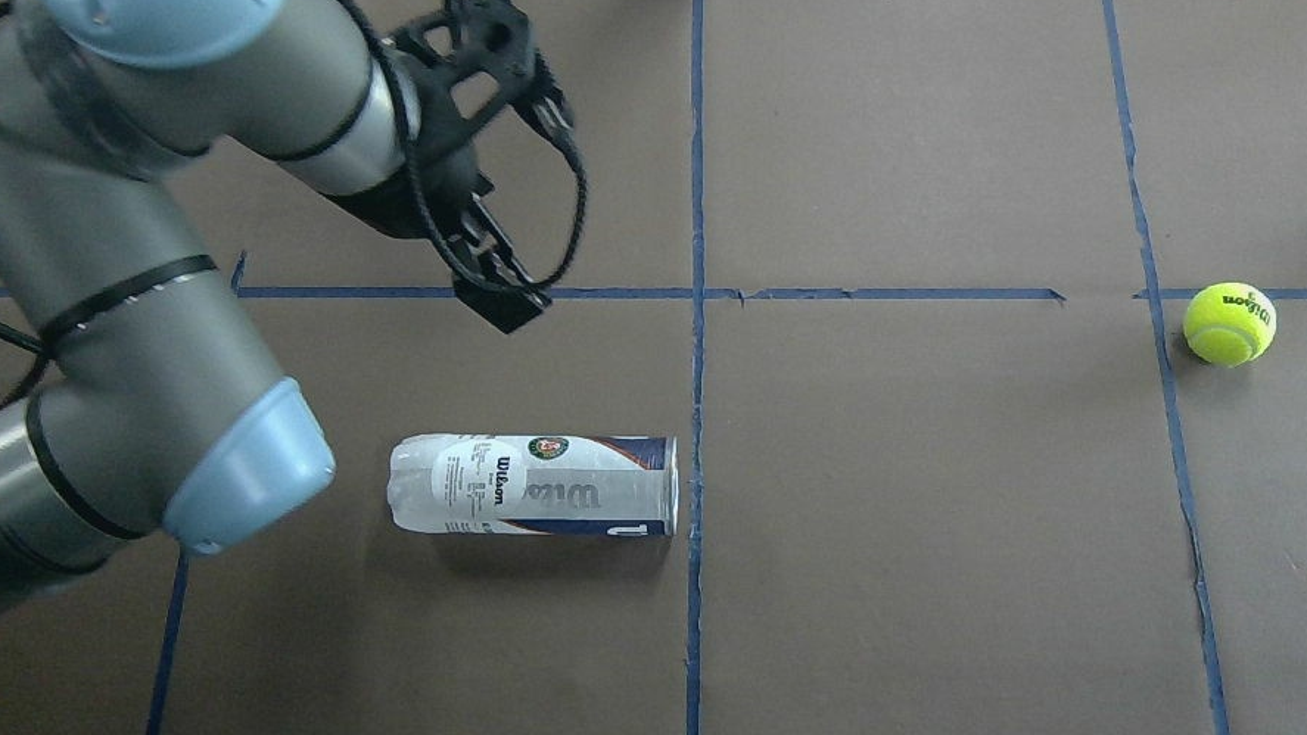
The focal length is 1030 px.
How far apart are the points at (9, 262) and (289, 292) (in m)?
0.495
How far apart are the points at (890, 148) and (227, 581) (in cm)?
67.6
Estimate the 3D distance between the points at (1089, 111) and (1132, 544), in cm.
41.8
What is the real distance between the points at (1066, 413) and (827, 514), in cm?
22.2
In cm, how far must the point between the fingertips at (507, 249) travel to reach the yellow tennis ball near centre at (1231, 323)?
56.9
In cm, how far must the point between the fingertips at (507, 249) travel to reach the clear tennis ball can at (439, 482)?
19.3
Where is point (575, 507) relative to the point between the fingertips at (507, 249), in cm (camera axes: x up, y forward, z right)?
-17.8, 10.9, 2.9
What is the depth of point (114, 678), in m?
0.778
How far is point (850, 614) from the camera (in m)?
0.798
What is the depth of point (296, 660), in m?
0.787
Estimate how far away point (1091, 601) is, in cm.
80.4
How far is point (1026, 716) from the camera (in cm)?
77.4
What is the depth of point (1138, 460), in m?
0.851
